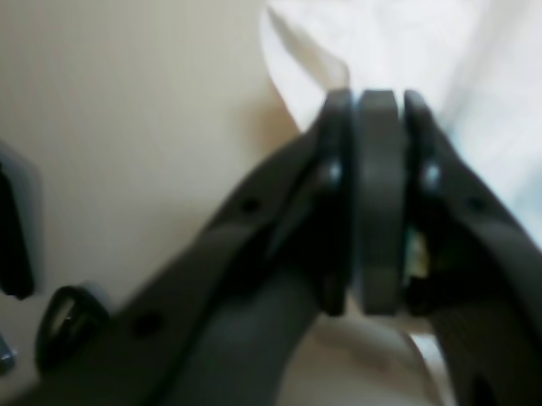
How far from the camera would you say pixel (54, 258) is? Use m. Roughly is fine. Looks like 0.46 m.
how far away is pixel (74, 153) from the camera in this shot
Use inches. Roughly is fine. It's about 15 in away.
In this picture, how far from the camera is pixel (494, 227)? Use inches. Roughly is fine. The camera is 3 in from pixel (494, 227).
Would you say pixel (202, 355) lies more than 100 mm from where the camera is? No
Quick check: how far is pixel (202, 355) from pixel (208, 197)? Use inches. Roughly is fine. Best guess: 9 in.
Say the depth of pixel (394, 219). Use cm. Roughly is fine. Somewhere near 10 cm.
